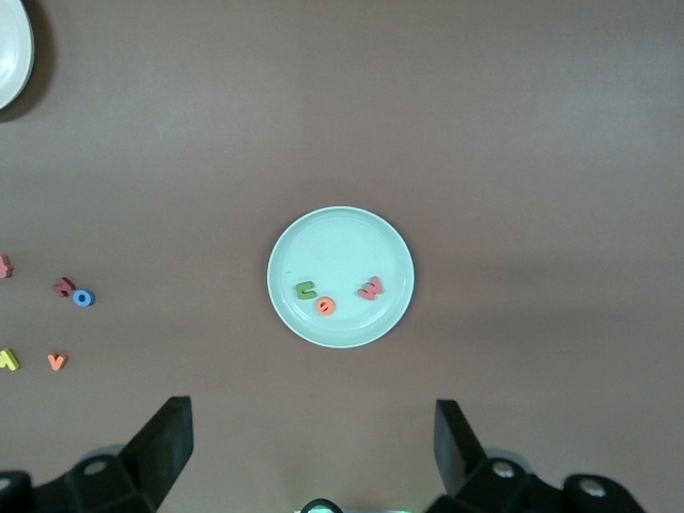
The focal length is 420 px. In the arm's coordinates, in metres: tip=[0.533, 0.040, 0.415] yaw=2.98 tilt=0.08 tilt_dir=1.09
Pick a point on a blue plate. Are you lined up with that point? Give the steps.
Blue plate: at (336, 248)
Where the gripper would land: (341, 245)
Offset right in the picture ≈ -0.006 m
Offset up in the picture ≈ -0.005 m
Picture right, in the arm's axes = (cos(yaw), sin(yaw)) = (cos(2.98), sin(2.98)) = (-0.987, 0.161)
Picture up, in the arm's axes = (-sin(yaw), cos(yaw)) = (-0.161, -0.987)
Move = offset right · picture right + offset up · picture up = -0.006 · (-0.987, 0.161) + (-0.005) · (-0.161, -0.987) = (0.007, 0.004) m
Target = tip + move = (0.533, 0.040) + (0.007, 0.004) = (0.540, 0.044) m
Distance to move = √(0.007² + 0.004²) = 0.008 m
Lined up (within 0.02 m)? 0.008 < 0.02, so yes
